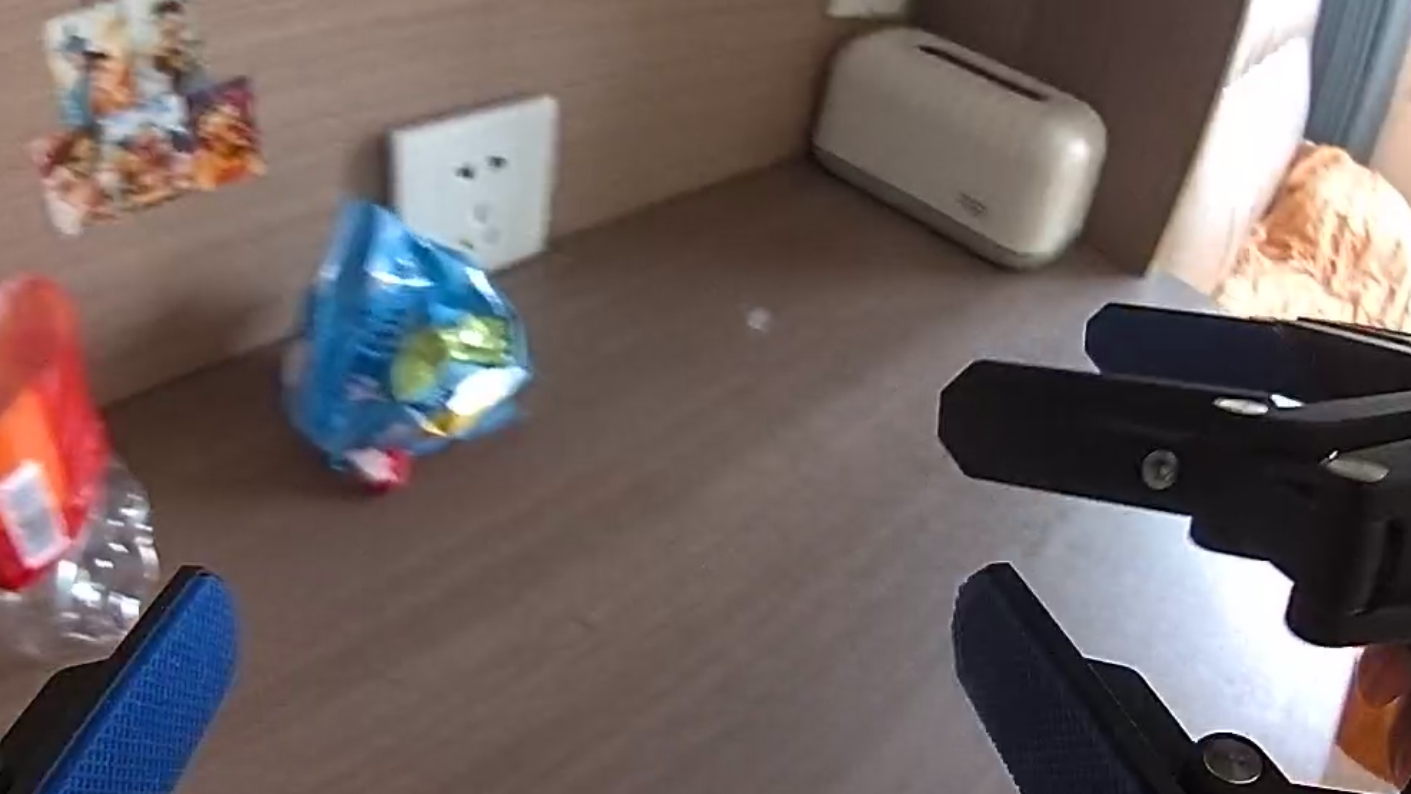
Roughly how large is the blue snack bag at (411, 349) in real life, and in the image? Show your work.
Physical size ≈ 8.5 cm
Endpoints: (362, 474), (451, 250)
Size in pixels = √((451 − 362)² + (474 − 250)²) = 241 px
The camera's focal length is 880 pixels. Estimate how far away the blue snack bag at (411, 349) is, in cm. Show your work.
Distance from the camera = focal length × physical size / size in pixels = 880 × 8.5 / 241 = 31.0 cm
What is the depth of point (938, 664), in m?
0.27
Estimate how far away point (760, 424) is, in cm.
35.5
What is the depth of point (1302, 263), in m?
1.16
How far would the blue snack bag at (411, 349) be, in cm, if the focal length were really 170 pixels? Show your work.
Distance from the camera = focal length × physical size / size in pixels = 170 × 8.5 / 241 = 6.0 cm
